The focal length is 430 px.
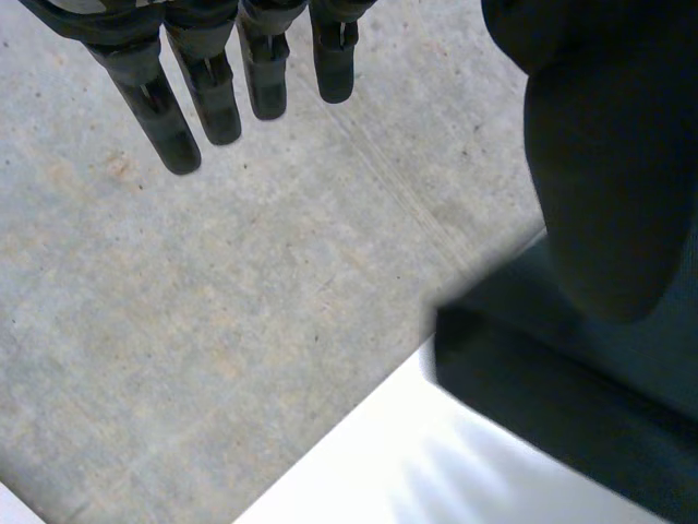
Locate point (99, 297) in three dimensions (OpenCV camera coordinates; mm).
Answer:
(-289, 37, 491)

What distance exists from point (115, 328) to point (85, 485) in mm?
185

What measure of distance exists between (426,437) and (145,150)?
0.438m

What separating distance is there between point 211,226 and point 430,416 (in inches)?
12.85

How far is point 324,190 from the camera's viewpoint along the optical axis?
21.17 inches

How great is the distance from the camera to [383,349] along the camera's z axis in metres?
0.554

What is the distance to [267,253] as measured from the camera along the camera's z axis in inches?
20.69

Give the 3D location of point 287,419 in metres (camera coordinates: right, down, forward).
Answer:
(-0.078, 0.192, 0.533)

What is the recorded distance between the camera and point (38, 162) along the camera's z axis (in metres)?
0.478

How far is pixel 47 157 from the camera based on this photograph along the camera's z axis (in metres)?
0.479

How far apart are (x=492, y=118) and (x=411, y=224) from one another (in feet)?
0.609

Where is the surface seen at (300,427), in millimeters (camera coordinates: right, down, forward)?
(-62, 203, 536)

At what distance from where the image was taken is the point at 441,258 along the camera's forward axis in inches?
22.36

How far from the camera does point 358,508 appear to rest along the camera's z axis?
1.187 ft

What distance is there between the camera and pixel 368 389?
1.806 ft

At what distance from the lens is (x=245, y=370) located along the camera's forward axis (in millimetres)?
523

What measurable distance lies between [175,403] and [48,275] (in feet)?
0.671

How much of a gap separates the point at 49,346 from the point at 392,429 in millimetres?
394
